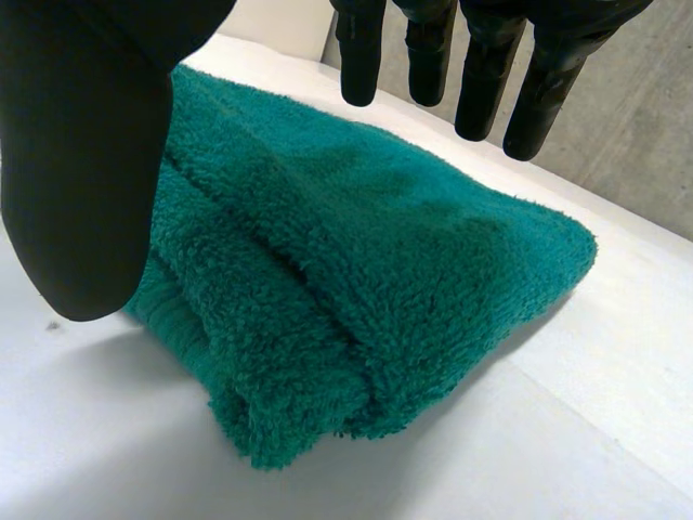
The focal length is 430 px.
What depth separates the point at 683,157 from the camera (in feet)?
1.794

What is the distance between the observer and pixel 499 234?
164mm

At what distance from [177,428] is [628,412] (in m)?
0.172

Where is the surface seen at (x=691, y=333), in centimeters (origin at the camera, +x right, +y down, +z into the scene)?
(22.2, 4.9, 26.9)

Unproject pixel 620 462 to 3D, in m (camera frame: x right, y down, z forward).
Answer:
(0.097, 0.071, 0.146)

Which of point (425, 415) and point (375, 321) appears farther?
point (425, 415)

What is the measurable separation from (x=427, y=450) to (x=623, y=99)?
640mm

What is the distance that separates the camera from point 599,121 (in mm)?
601

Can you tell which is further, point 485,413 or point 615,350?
point 615,350

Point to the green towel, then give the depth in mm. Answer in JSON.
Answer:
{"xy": [357, 261], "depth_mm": 110}

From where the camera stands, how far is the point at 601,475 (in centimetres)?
13.9

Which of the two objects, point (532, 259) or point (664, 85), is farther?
point (664, 85)

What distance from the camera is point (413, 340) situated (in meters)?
0.103

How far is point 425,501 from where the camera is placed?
11.0cm

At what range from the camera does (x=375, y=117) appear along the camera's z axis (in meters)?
0.539

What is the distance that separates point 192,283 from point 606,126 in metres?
0.663

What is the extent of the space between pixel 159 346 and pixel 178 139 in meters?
0.066

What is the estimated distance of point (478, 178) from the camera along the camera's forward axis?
43.9cm
